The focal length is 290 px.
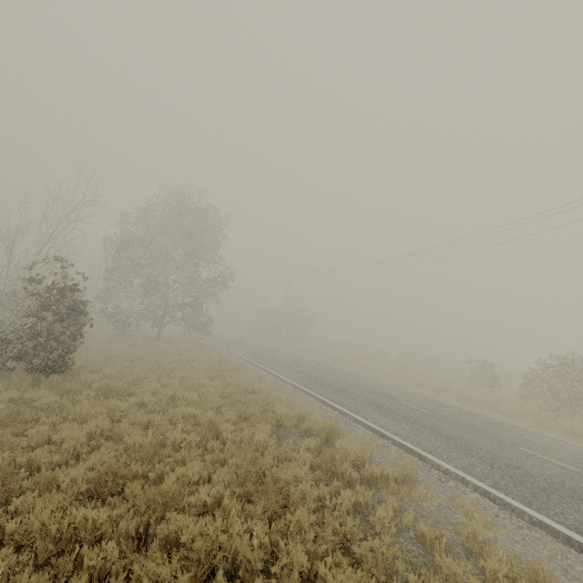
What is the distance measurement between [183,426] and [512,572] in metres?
7.59

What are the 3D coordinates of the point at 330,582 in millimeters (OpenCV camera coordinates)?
(484, 3637, 3643)

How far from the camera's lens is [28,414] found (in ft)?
25.4

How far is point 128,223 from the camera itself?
26500 millimetres

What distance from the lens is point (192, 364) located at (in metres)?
18.1

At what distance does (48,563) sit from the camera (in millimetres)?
4047

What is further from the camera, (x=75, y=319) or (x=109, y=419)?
(x=75, y=319)

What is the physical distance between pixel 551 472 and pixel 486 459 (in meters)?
1.50

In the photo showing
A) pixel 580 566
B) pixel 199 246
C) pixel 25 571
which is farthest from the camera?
pixel 199 246

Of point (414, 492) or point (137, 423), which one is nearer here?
point (414, 492)

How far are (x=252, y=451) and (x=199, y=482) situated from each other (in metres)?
1.60

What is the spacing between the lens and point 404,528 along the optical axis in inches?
209

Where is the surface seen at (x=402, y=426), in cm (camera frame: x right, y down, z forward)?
(396, 484, 1042)

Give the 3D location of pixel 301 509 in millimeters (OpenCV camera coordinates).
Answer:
(176, 3672, 4906)

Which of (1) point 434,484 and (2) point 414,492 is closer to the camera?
(2) point 414,492

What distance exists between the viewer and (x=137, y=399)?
1030 cm

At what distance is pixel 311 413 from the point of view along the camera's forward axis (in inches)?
451

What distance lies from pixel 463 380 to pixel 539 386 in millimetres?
8590

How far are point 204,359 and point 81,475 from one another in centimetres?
1520

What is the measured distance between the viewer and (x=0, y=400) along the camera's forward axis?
27.8 feet

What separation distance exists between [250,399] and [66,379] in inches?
280

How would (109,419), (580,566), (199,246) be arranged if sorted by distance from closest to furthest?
(580,566) → (109,419) → (199,246)
